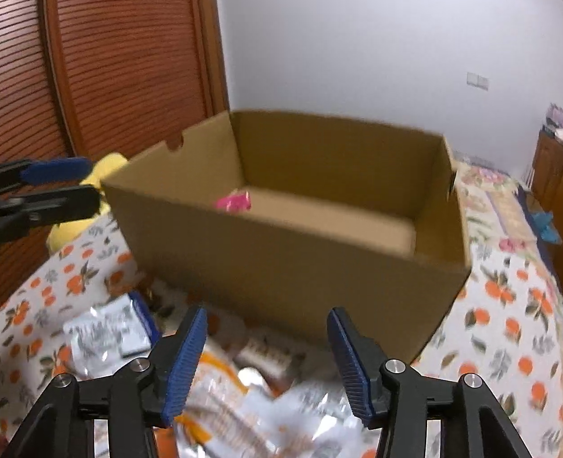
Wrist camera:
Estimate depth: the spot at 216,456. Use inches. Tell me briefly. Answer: Looks like 5.3 inches.
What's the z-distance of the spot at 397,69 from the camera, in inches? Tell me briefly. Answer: Around 60.3 inches.
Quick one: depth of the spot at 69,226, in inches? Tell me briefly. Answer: Estimated at 18.7 inches.
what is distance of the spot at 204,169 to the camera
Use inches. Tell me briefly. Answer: I'd say 14.0 inches.
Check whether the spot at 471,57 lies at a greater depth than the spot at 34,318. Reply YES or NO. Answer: YES.
